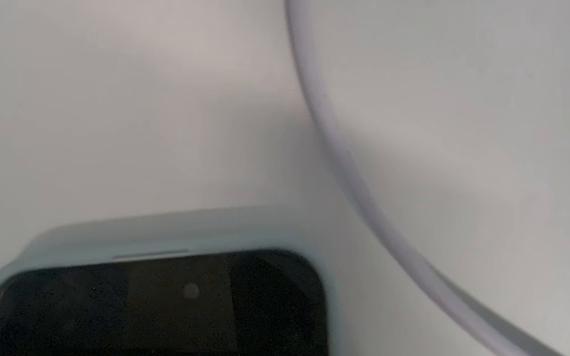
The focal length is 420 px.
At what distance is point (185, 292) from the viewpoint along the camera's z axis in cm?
8.4

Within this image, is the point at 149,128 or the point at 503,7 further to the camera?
the point at 503,7

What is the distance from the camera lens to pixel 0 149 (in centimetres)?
7.8

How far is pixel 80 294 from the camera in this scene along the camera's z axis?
7.8 centimetres

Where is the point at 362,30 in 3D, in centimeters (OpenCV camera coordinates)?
(1.5, -2.9, 10.0)

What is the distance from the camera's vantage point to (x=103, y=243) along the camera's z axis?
0.083 meters

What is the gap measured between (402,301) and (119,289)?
0.209ft

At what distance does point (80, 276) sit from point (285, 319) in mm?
44

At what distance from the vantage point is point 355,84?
0.099m

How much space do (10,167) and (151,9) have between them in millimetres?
43

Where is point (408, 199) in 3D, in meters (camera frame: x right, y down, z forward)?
(0.026, 0.005, 0.102)

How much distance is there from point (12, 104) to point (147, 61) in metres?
0.030

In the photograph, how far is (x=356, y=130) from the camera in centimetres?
9.9

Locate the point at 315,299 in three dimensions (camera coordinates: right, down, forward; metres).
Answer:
(0.006, 0.025, 0.091)

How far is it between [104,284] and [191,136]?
35 millimetres

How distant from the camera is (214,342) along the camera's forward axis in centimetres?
8.5

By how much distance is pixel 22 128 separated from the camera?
0.079 m

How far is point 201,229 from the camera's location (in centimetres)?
8.9

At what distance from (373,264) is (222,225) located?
0.116 feet

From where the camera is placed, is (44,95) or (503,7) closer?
(44,95)
